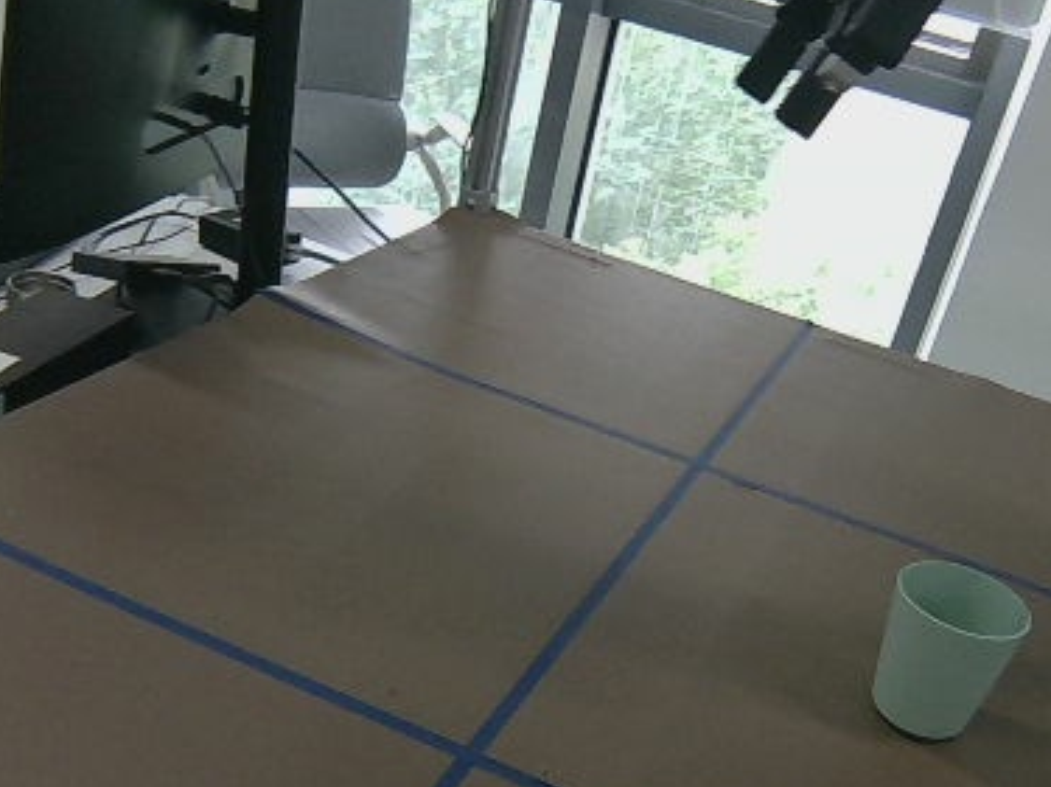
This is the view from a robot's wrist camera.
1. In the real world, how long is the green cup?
105mm.
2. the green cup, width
66mm.
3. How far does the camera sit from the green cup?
778mm.
